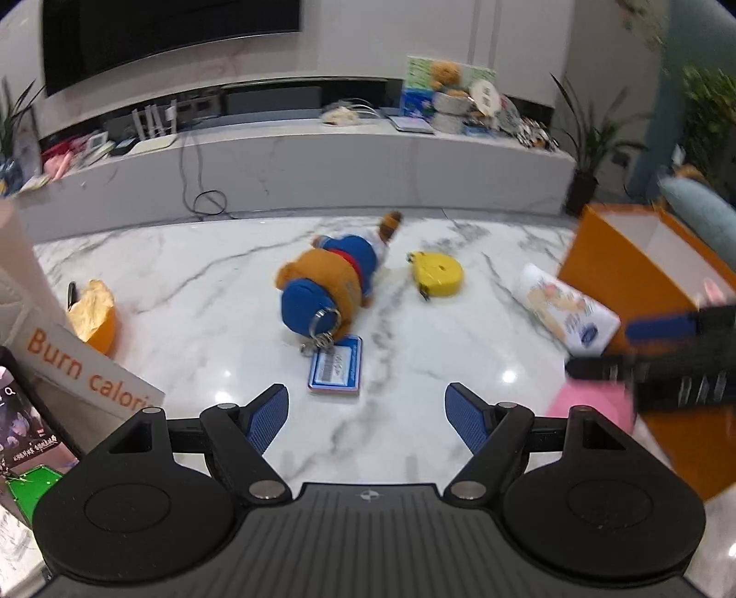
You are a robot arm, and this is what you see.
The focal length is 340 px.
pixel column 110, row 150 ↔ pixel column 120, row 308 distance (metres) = 1.298
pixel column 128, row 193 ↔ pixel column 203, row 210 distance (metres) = 0.349
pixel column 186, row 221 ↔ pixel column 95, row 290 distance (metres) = 1.089
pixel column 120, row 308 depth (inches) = 11.9
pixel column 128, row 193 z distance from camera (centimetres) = 107.5
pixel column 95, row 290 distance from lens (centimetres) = 27.6
